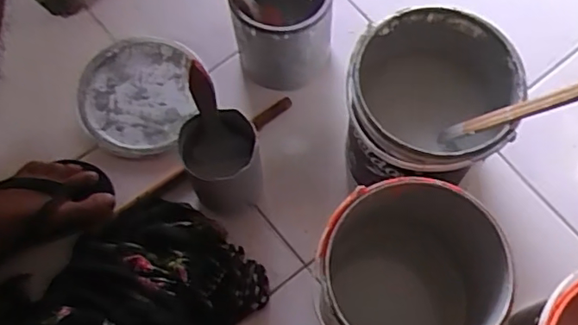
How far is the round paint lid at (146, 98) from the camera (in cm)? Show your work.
Endpoints: (77, 108), (197, 108)
True size ≈ 16.1 cm
Size in the image = 197 − 77 = 120 px
Focal length ≈ 550 px
Depth = focal length × true size ÷ size in the image = 550 × 16.1 ÷ 120 = 73.8 cm
